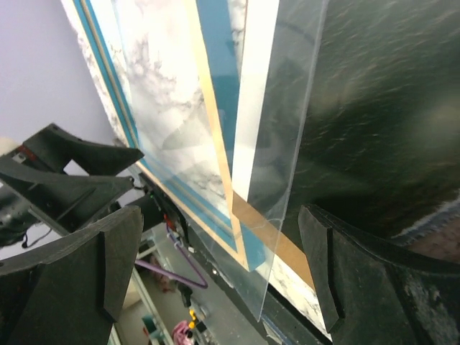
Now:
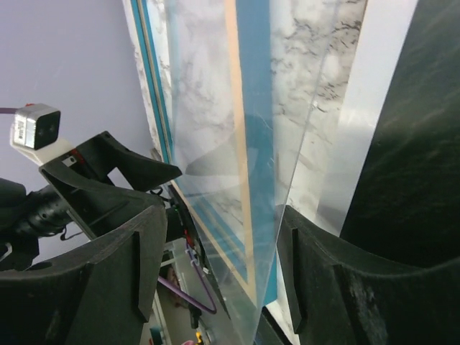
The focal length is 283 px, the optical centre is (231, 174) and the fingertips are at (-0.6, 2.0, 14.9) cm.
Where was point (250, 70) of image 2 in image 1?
[213, 43]
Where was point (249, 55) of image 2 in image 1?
[210, 28]
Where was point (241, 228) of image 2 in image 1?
[222, 201]
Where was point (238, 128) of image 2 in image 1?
[208, 103]
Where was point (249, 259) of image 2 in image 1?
[236, 228]
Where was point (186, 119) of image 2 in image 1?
[148, 103]
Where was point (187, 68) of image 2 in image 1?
[143, 49]
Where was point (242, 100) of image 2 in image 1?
[209, 74]
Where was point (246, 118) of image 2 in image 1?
[216, 91]
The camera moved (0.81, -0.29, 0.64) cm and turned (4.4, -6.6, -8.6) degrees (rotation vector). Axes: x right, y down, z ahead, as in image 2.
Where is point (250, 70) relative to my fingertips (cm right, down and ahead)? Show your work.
In image 1: (213, 43)
Lens distortion: small
Without the rotation = (213, 43) rotated by (-4.4, 6.6, 8.6) degrees = (263, 69)
Parallax in x = 263 - 250 = 13 px
Pixels from centre = 263 - 231 = 32 px
Depth = (focal length * move right - pixels from centre * move ahead) / parallax = (283 * 0.81 - 32 * 0.64) / 13 = (229.23 - 20.48) / 13 = 208.75 / 13 = 16.1 cm
Right of the camera = (x - centre x) * depth / focal length = (250 - 231) * 16.1 / 283 = 1.1 cm
Down from the camera = (y - centre y) * depth / focal length = (70 - 174) * 16.1 / 283 = -5.9 cm
From the fingertips = (right, down, depth) - fingertips = (1.1, -5.9, 16.1) - (-0.6, 2.0, 14.9) = (1.7, -7.9, 1.2) cm
Between the fingers? no
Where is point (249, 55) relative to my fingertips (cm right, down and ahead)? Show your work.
In image 1: (210, 28)
Lens distortion: small
Without the rotation = (210, 28) rotated by (-4.4, 6.6, 8.6) degrees = (262, 55)
Parallax in x = 262 - 249 = 13 px
Pixels from centre = 262 - 231 = 31 px
Depth = (focal length * move right - pixels from centre * move ahead) / parallax = (283 * 0.81 - 31 * 0.64) / 13 = (229.23 - 19.84) / 13 = 209.39 / 13 = 16.1 cm
Right of the camera = (x - centre x) * depth / focal length = (249 - 231) * 16.1 / 283 = 1.0 cm
Down from the camera = (y - centre y) * depth / focal length = (55 - 174) * 16.1 / 283 = -6.8 cm
From the fingertips = (right, down, depth) - fingertips = (1.0, -6.8, 16.1) - (-0.6, 2.0, 14.9) = (1.6, -8.8, 1.2) cm
Between the fingers? no
